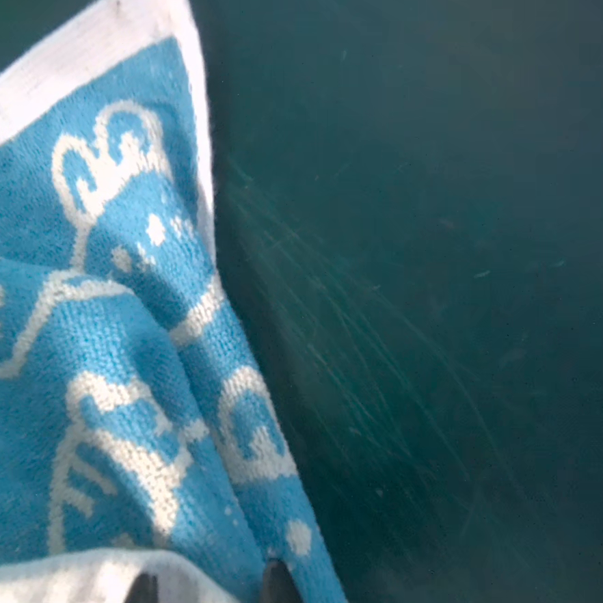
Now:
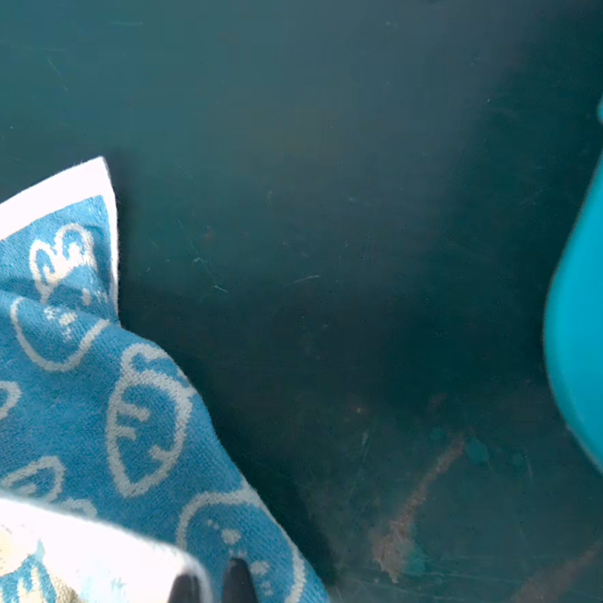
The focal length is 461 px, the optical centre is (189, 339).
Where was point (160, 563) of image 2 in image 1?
moved
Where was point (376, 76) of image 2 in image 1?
out of view
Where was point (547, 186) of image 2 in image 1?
out of view
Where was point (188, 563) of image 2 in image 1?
moved
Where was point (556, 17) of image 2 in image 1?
out of view
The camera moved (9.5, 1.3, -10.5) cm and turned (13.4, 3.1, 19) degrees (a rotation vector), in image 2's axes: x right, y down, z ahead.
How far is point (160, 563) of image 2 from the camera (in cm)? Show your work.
Match in image 1: it moved, so can't triangulate
Estimated depth ≈ 10.3 cm
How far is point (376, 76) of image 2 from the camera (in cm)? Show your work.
Match in image 1: out of view, so can't triangulate
Estimated depth ≈ 19.8 cm
